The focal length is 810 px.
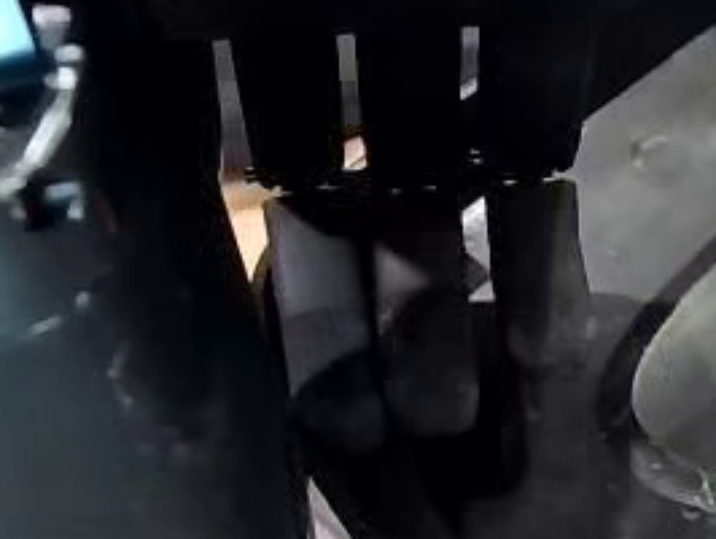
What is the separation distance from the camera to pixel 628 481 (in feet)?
0.45

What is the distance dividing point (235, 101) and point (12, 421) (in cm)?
5.9

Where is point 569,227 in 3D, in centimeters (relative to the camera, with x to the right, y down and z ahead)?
(2.9, -0.6, 11.3)

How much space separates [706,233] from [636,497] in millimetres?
67

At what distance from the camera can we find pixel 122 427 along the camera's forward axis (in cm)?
6.2

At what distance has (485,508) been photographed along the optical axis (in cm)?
12.3

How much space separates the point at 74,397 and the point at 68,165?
17 millimetres

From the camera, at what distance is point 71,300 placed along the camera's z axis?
55 millimetres

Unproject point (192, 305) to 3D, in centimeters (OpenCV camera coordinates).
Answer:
(-1.3, 0.3, 6.4)

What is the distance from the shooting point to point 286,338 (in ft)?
0.35

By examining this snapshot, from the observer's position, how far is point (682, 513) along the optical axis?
13.2 centimetres

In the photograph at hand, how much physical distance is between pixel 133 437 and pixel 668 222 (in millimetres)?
146

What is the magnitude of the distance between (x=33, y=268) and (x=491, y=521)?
0.09 meters

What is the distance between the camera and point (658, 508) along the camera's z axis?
133mm

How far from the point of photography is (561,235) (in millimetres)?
112

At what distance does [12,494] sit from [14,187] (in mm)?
27

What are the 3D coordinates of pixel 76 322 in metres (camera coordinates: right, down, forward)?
(-0.020, 0.004, 0.056)

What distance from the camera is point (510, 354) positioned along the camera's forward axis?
11.2cm
